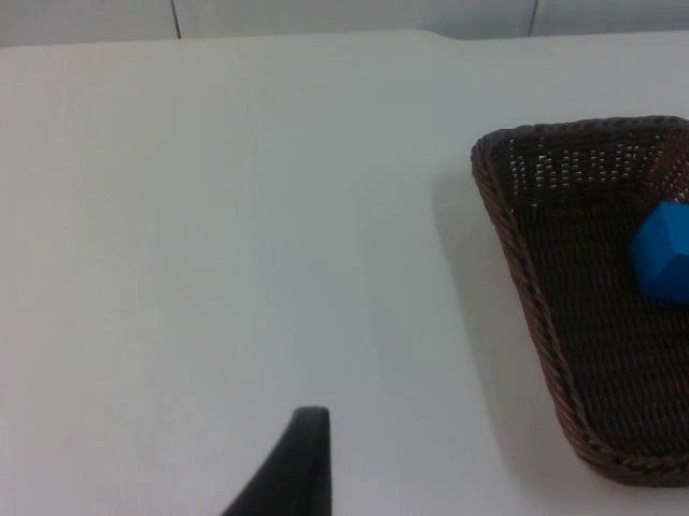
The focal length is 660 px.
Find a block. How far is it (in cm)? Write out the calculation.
Position in the image: (663, 253)
Opposite edges: (659, 204), (659, 300)
Size in pixels = 300 - 204 = 96 px
Actual size: about 6.8 cm
Distance from the camera = focal length * actual size / size in pixels = 660 * 6.8 / 96 = 46.8 cm
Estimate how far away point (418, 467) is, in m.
0.411
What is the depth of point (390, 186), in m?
0.578
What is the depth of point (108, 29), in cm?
70.8
